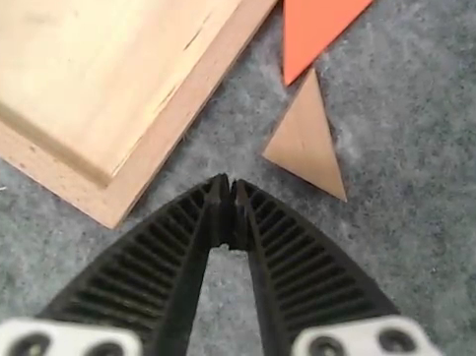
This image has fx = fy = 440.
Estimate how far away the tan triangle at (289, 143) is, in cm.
15.3
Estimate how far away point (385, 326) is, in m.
0.076
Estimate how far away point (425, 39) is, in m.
0.168
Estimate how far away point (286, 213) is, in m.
0.113
